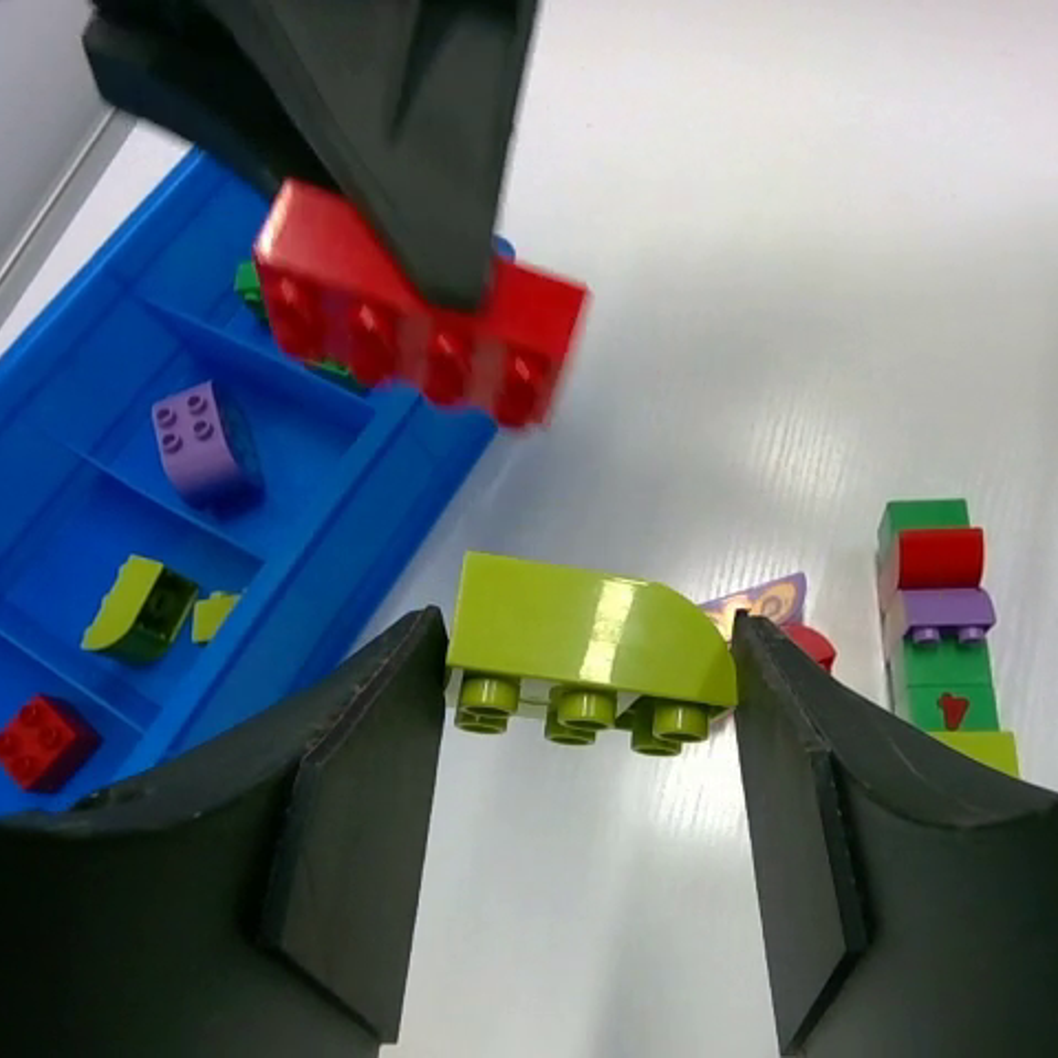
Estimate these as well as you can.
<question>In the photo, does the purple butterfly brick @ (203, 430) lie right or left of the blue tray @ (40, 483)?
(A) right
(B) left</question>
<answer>A</answer>
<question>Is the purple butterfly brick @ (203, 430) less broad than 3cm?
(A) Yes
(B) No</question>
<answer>B</answer>
